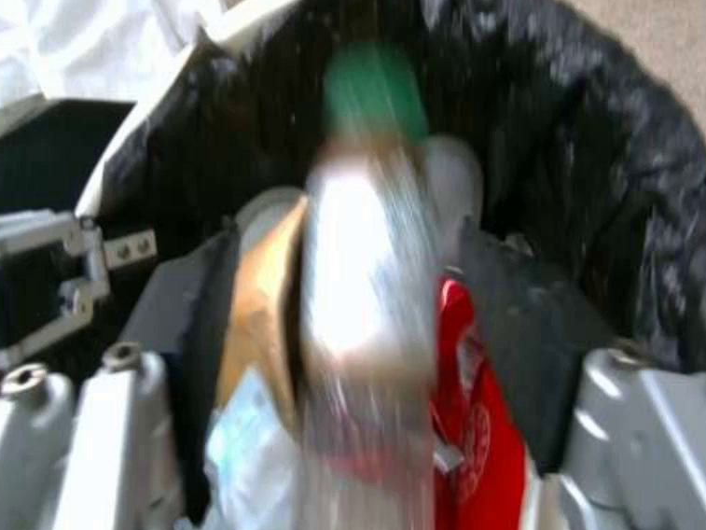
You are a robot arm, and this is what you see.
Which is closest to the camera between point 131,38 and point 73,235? point 73,235
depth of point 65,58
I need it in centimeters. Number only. 36.3
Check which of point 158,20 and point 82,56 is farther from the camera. point 158,20
